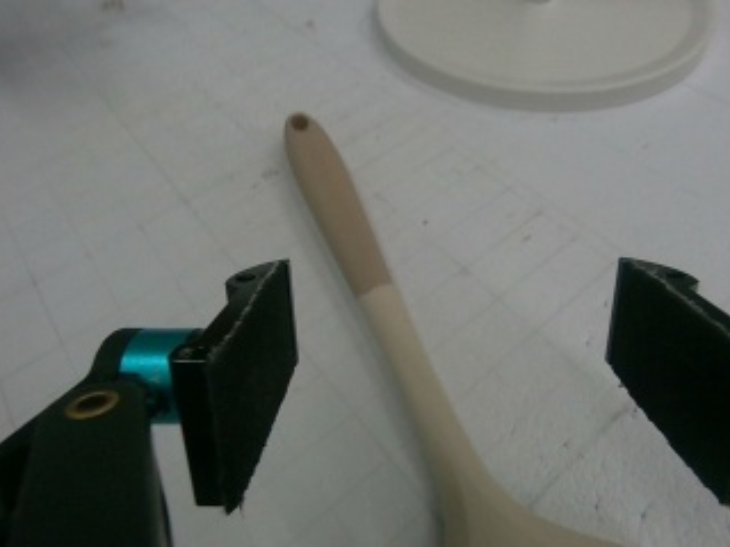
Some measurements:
How far is the point at (124,76) from me, looking through this camera? Use a full sentence.
From where the picture was taken, the point at (124,76) is about 31.7 cm away.
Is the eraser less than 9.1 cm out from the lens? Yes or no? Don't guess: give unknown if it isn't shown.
unknown
If I'm looking through this camera, how far away is the point at (345,331)? Use a full sentence.
In camera coordinates, the point at (345,331) has a depth of 19.3 cm.
